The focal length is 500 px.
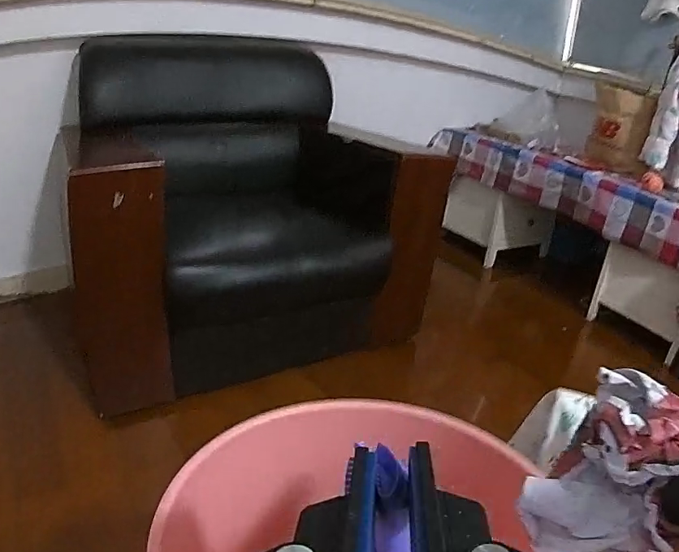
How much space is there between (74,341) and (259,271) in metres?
0.630

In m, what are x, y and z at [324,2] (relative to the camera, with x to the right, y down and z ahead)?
(-0.072, -0.937, 1.529)

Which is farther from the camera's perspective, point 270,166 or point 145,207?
point 270,166

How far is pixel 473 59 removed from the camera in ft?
6.566

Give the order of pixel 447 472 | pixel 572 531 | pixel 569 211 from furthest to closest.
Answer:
1. pixel 569 211
2. pixel 447 472
3. pixel 572 531

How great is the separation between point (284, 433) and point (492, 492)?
135mm

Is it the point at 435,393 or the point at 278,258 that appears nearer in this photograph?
the point at 278,258

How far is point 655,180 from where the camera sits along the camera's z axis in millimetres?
1459

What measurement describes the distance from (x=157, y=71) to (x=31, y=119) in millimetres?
423

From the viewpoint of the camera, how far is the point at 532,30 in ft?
7.010

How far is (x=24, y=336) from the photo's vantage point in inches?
48.28

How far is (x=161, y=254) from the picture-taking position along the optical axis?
35.31 inches

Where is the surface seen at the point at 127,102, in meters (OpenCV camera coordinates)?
(-0.573, -0.475, 1.209)

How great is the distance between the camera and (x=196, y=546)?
0.778 ft

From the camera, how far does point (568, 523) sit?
0.482ft

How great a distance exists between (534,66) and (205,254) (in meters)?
1.999

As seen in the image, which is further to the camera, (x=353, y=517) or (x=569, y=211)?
(x=569, y=211)

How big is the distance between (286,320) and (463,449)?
2.826ft

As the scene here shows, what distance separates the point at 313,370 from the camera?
124.0cm

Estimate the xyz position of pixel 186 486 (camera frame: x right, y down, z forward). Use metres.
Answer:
(-0.083, 0.108, 0.239)

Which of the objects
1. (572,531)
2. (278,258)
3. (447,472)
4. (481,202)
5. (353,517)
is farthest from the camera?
(481,202)

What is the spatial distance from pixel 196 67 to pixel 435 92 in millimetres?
1078

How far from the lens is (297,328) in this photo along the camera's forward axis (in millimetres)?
1159
